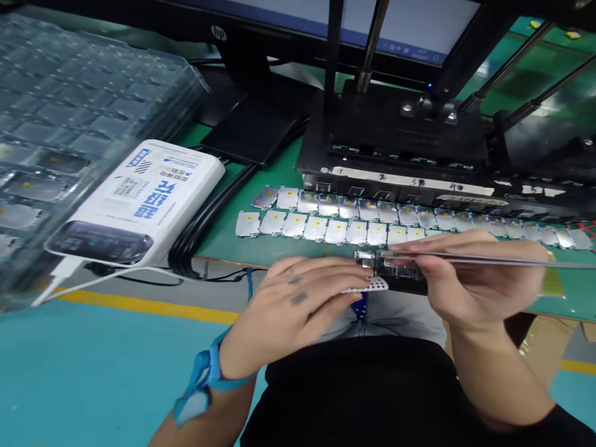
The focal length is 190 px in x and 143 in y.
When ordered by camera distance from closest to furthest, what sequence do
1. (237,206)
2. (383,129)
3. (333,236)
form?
(383,129) < (333,236) < (237,206)

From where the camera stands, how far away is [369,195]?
21.3cm

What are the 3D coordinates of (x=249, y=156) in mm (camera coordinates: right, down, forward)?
(-50, -96, 227)

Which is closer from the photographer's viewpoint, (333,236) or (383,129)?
(383,129)

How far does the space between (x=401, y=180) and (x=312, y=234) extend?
0.371 ft

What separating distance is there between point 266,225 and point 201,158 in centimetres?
10.1

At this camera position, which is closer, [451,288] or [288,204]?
[451,288]

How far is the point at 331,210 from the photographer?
21.3cm

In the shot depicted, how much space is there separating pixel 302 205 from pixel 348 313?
0.36 meters

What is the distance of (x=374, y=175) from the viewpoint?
169 mm

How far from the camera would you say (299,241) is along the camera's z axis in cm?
20.5

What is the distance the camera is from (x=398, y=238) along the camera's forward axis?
0.639ft

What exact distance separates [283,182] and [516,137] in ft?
0.82

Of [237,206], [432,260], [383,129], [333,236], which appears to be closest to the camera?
[432,260]

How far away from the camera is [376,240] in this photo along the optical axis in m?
0.20

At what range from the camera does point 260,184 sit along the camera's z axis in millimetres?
234

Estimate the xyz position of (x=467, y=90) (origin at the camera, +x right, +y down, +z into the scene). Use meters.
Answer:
(0.169, -0.181, 0.161)

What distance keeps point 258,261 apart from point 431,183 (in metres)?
0.20

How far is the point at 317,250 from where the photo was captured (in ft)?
0.66

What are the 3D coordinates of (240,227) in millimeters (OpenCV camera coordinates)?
(-55, 5, 214)

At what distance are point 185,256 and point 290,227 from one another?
0.337ft

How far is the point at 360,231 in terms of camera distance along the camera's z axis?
201 millimetres
